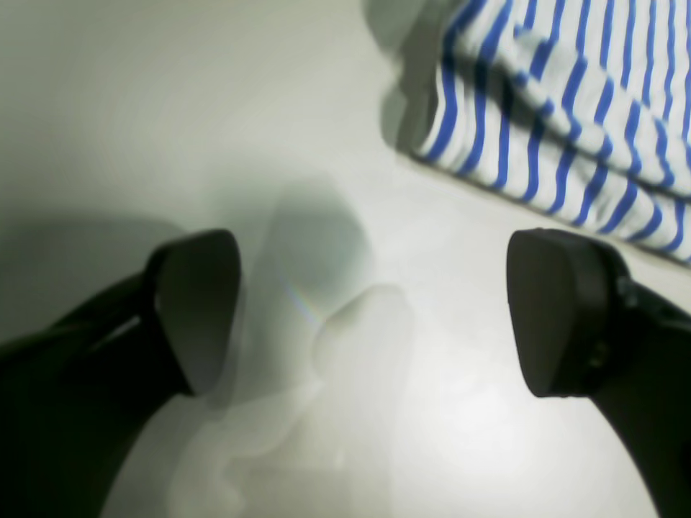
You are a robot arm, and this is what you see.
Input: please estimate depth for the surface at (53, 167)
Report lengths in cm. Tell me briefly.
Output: I'd say 11.8 centimetres.
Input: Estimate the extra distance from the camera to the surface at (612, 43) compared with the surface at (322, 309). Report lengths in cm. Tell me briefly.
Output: By about 6.5 centimetres.
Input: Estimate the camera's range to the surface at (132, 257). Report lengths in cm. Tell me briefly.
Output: It's roughly 12.4 centimetres from the lens.
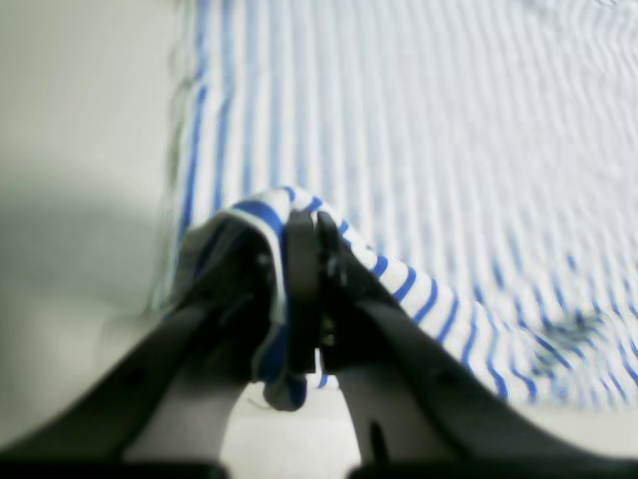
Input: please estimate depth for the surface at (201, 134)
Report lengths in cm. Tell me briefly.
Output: I'd say 22.5 centimetres.
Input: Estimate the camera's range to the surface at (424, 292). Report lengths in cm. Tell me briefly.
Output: It's roughly 24.6 centimetres from the lens.
